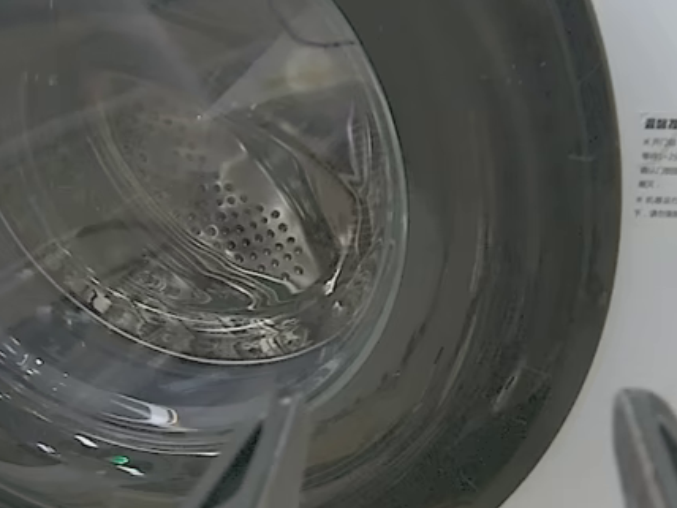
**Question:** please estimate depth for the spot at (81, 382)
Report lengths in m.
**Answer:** Somewhere near 0.503 m.

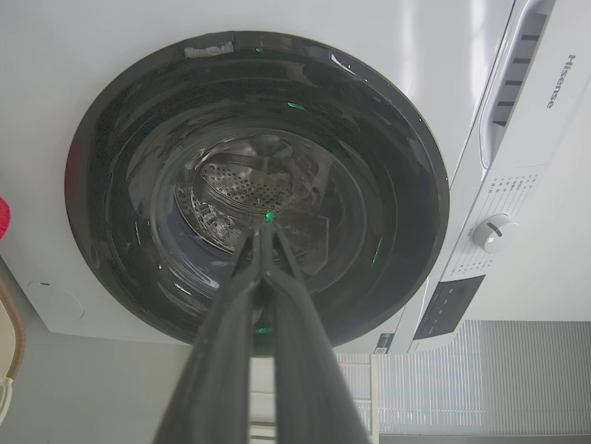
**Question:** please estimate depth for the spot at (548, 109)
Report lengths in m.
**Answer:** Somewhere near 0.366 m.

